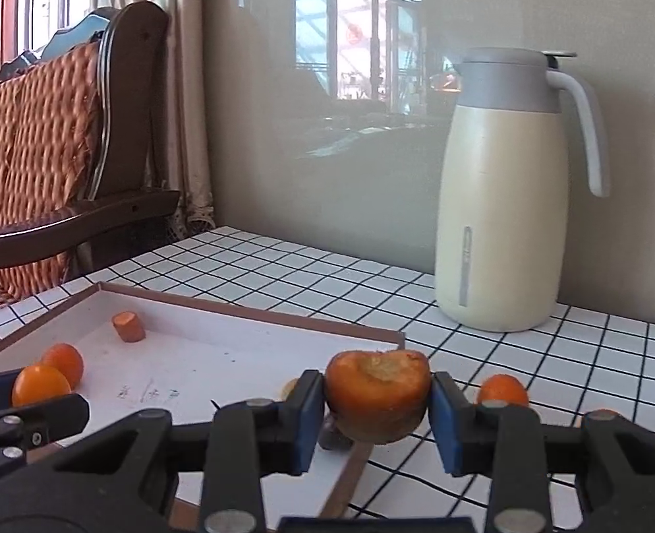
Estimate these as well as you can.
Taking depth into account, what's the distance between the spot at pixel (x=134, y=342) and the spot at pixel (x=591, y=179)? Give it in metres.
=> Approx. 0.463 m
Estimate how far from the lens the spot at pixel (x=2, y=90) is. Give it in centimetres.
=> Approx. 112.1 cm
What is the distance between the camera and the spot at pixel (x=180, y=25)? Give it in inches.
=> Approx. 30.1 in
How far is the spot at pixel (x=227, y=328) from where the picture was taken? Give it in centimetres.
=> Approx. 44.8 cm
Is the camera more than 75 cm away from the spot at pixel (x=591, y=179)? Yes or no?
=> No
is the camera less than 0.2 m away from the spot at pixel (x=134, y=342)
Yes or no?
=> No
